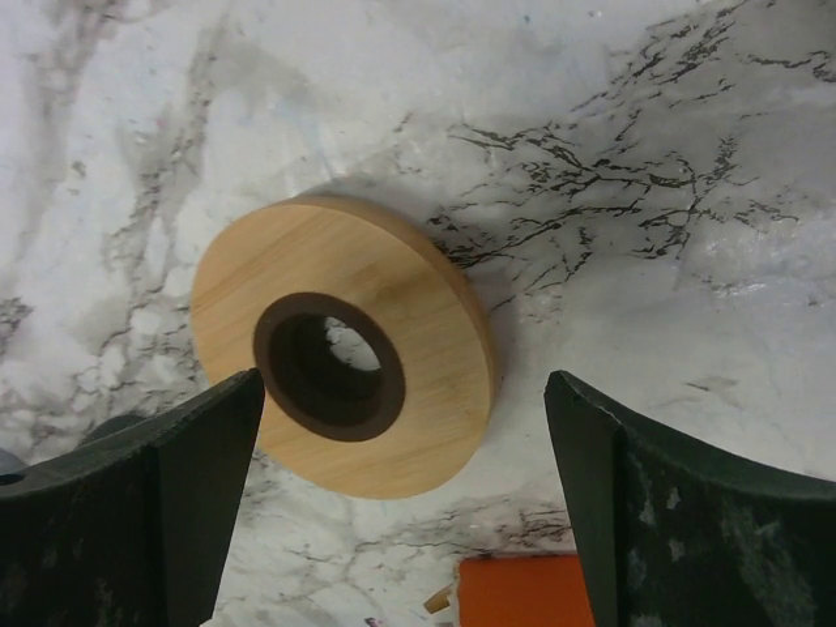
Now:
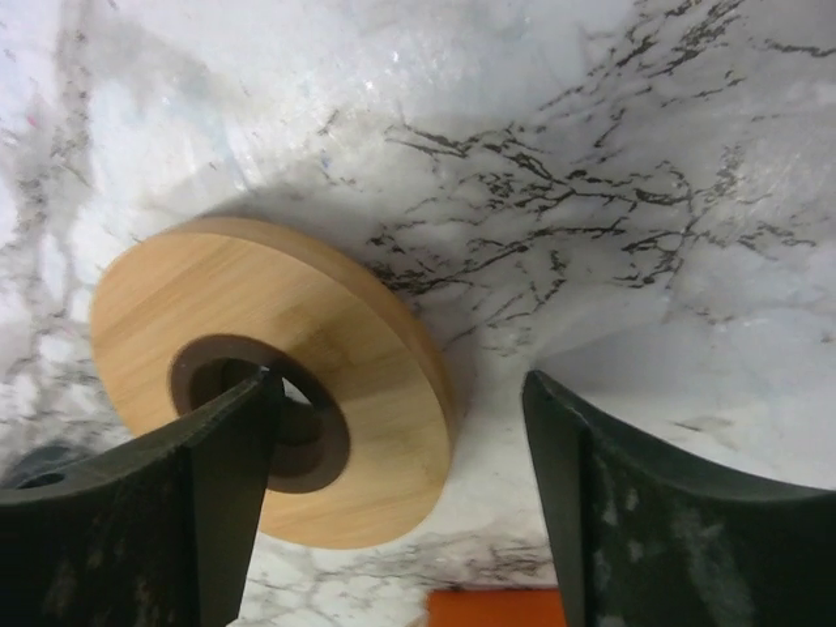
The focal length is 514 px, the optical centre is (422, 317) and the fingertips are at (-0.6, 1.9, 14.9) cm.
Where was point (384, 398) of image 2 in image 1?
[437, 347]
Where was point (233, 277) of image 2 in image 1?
[320, 241]
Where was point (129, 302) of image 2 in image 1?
[230, 266]
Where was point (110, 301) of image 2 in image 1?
[213, 266]
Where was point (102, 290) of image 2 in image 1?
[206, 258]
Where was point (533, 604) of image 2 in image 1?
[558, 572]
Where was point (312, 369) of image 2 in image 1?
[379, 321]
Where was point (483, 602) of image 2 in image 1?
[511, 572]
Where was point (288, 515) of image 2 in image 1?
[342, 465]
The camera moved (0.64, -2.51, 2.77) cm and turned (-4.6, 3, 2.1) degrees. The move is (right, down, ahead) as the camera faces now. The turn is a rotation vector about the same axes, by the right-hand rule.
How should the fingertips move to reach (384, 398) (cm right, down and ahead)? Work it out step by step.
Match in image 1: (437, 347)
Lens distortion: small
Without the rotation = (437, 347) rotated by (4.6, -3, -2.1) degrees = (410, 306)
Parallax in y = 306 - 398 = -92 px
Pixels from centre = 306 - 317 = -11 px
Depth = (focal length · move down - pixels from centre · move ahead) / parallax = (514 · (-2.51) - (-11) · 2.77) / (-92) = (-1290.14 - (-30.47)) / (-92) = -1259.67 / (-92) = 13.7 cm
Right of the camera = (x - centre x) · depth / focal length = (384 - 422) · 13.7 / 514 = -1.0 cm
Down from the camera = (y - centre y) · depth / focal length = (398 - 317) · 13.7 / 514 = 2.2 cm
Offset = (right, down, depth) - fingertips = (-1.0, 2.2, 13.7) - (-0.6, 1.9, 14.9) = (-0.4, 0.3, -1.2) cm
Between the fingers? yes
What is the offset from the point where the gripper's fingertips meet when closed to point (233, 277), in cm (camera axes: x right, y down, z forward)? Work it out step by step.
Match in image 1: (320, 241)
Lens distortion: small
Without the rotation = (320, 241) rotated by (4.6, -3, -2.1) degrees = (286, 201)
Parallax in y = 201 - 277 = -76 px
Pixels from centre = 201 - 317 = -116 px
Depth = (focal length · move down - pixels from centre · move ahead) / parallax = (514 · (-2.51) - (-116) · 2.77) / (-76) = (-1290.14 - (-321.32)) / (-76) = -968.82 / (-76) = 12.7 cm
Right of the camera = (x - centre x) · depth / focal length = (233 - 422) · 12.7 / 514 = -4.7 cm
Down from the camera = (y - centre y) · depth / focal length = (277 - 317) · 12.7 / 514 = -1.0 cm
Offset = (right, down, depth) - fingertips = (-4.7, -1.0, 12.7) - (-0.6, 1.9, 14.9) = (-4.1, -2.9, -2.2) cm
Between the fingers? no
